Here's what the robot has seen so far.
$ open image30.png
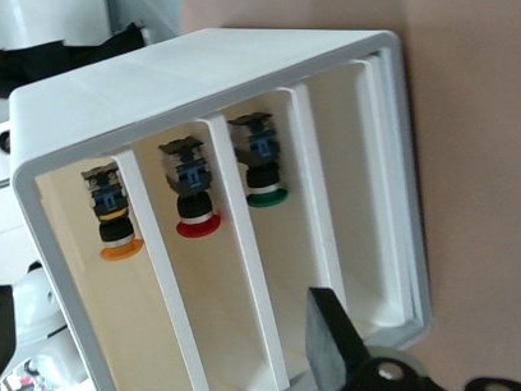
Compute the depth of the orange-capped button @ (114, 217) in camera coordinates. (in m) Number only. 0.409
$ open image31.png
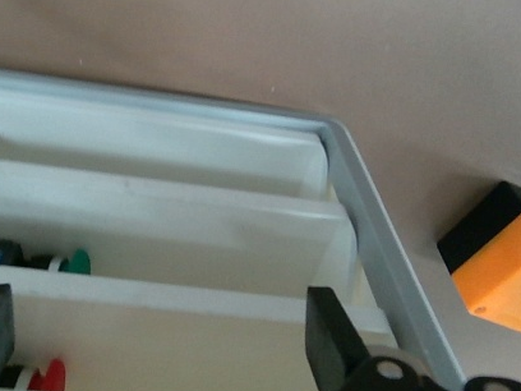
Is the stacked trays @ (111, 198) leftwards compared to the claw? yes
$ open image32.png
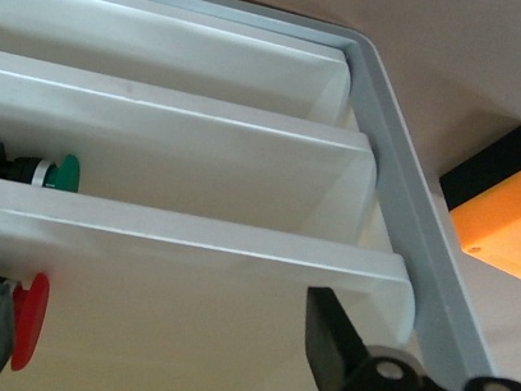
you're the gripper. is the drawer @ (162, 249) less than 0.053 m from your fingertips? yes
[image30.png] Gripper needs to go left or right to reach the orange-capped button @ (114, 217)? left
